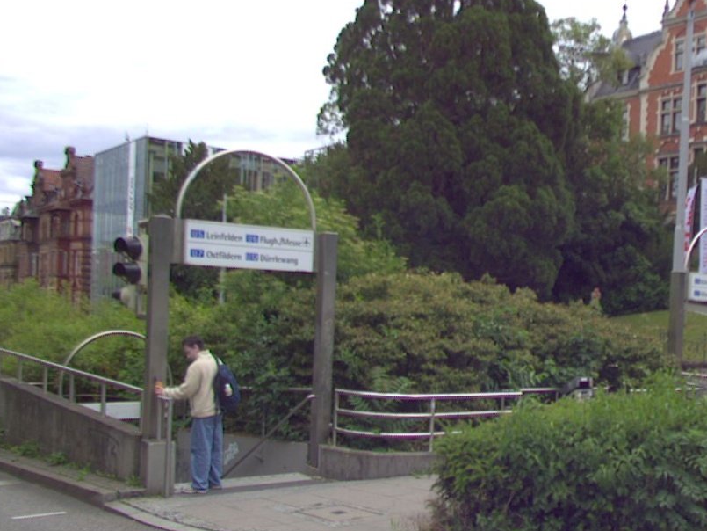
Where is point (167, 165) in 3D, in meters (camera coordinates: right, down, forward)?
(-14.38, -7.55, 73.18)

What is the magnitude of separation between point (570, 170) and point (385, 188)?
12528mm

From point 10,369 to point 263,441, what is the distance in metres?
8.70

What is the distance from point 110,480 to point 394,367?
3.72 meters

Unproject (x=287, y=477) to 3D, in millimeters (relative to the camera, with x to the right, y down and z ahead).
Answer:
(-871, 2798, 11992)

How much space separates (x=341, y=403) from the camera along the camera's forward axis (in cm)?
1181

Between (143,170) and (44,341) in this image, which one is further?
(143,170)

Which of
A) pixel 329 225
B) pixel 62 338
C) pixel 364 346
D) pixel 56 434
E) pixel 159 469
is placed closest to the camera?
pixel 159 469

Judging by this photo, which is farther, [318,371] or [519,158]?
[519,158]

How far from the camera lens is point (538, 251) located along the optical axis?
3613cm

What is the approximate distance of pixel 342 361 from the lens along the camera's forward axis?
1159 centimetres

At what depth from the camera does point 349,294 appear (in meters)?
13.0

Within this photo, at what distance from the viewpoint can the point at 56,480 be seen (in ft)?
37.3

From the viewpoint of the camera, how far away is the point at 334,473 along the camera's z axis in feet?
36.0

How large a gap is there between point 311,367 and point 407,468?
242 centimetres

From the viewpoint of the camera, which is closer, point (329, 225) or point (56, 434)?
point (56, 434)

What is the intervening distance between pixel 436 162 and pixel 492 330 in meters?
23.4

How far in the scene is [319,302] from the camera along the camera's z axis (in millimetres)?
12489

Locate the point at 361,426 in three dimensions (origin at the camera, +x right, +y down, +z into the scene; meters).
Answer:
(0.12, 2.02, 11.32)

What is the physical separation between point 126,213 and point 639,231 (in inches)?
1810

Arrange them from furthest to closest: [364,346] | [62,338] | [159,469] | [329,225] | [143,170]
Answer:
[143,170]
[62,338]
[329,225]
[364,346]
[159,469]

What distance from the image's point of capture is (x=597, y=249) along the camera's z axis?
138 feet

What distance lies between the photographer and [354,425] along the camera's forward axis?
11537mm
